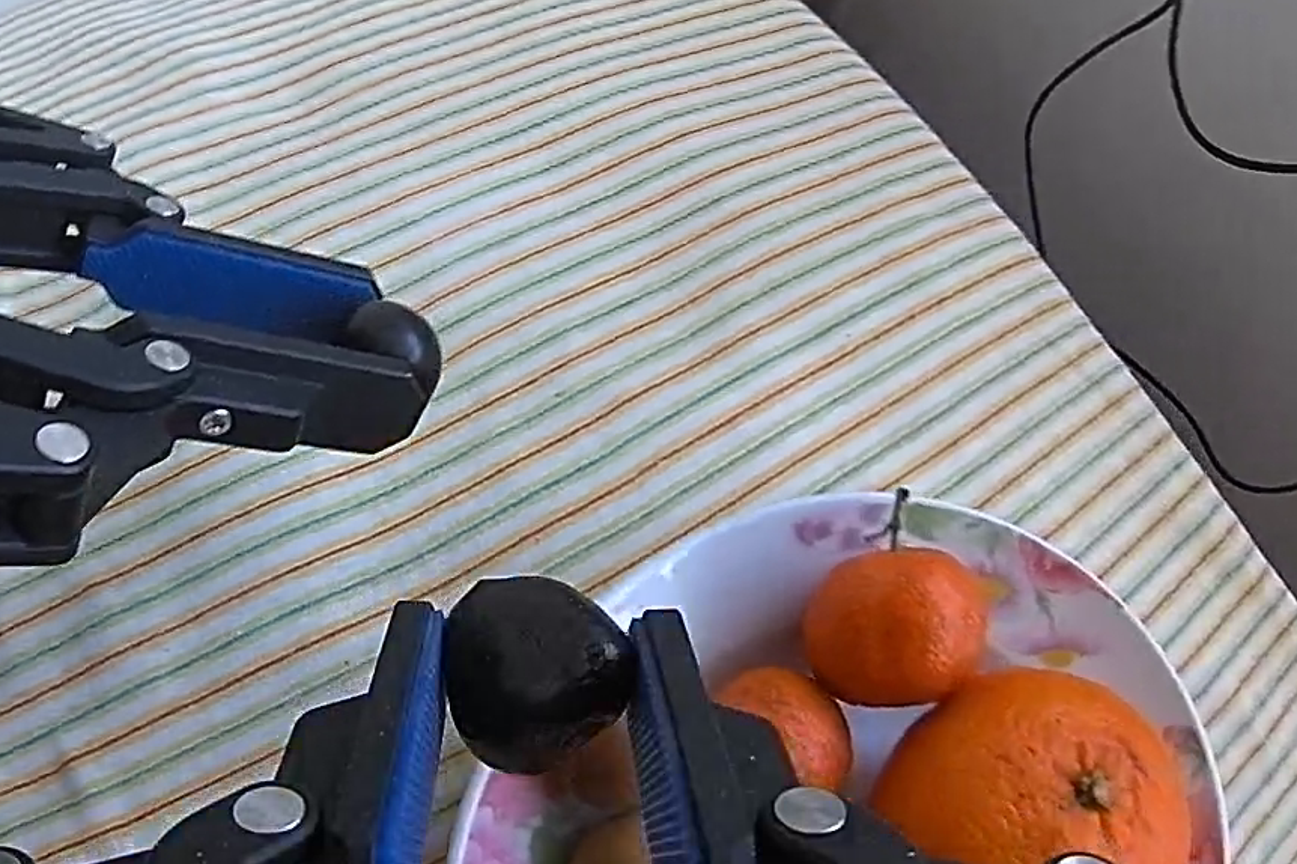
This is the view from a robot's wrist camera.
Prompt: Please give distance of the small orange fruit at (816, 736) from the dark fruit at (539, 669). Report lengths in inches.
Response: Close to 3.2 in.

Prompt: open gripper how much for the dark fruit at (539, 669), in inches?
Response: I'd put it at 0.9 in.

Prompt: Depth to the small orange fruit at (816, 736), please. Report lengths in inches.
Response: It's roughly 6.2 in from the lens.

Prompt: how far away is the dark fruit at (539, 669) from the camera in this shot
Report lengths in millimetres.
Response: 105 mm, roughly.

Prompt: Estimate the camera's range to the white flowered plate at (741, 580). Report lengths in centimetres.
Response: Approximately 19.1 cm.

